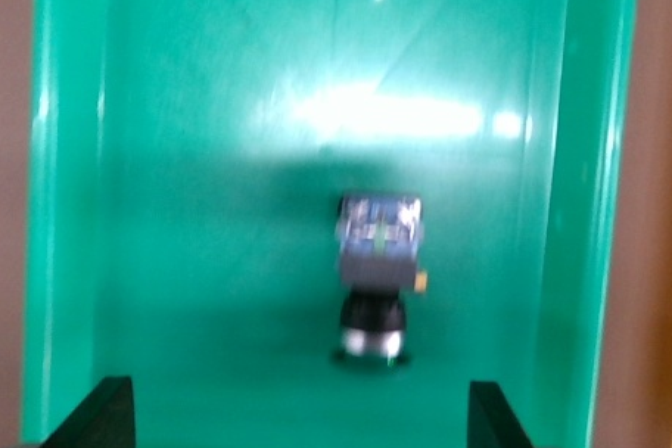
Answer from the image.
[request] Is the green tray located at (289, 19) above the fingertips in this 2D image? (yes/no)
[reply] Yes
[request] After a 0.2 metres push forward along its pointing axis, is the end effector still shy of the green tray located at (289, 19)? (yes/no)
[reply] No
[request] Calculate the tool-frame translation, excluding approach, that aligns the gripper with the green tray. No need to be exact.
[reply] 0.01 metres left / 0.12 metres up
